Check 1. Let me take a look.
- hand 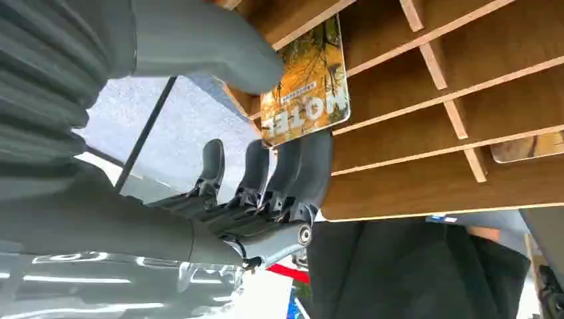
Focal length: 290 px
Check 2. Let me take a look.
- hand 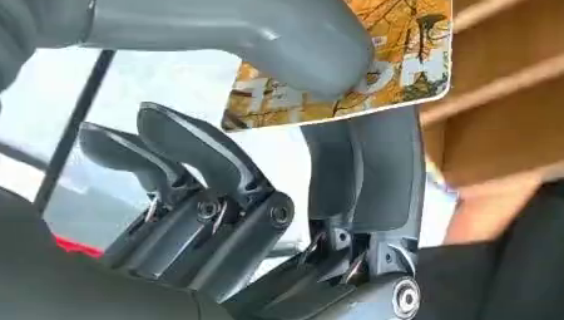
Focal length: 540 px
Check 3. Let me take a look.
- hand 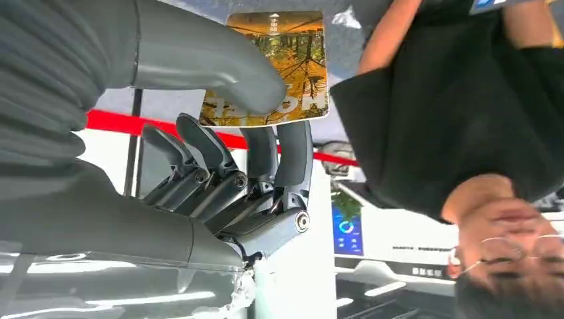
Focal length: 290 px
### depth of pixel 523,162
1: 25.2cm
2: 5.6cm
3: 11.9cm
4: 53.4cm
4

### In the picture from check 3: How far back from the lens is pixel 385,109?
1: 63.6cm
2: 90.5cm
1

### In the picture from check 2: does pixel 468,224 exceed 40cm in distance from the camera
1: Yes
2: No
1

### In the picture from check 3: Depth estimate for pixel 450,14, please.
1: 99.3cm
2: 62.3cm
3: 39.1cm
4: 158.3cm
2

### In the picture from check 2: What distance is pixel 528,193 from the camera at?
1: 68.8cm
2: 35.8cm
1

